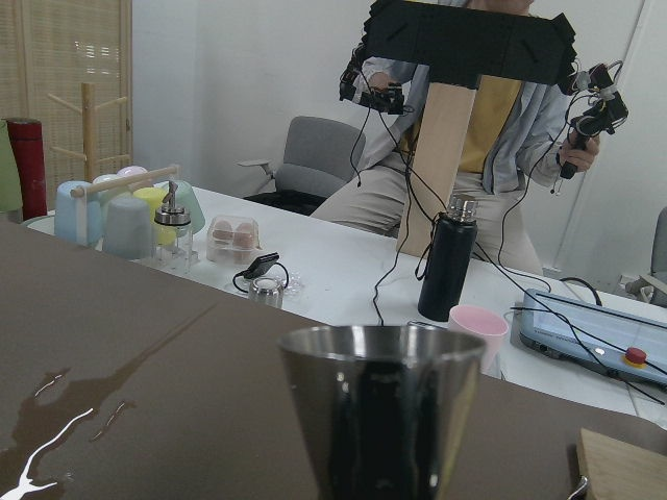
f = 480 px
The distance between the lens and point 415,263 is 1130 millimeters.
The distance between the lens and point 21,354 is 464 millimeters.
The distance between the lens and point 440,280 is 852 millimeters.
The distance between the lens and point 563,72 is 981 millimeters.
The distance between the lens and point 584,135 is 1139 millimeters.
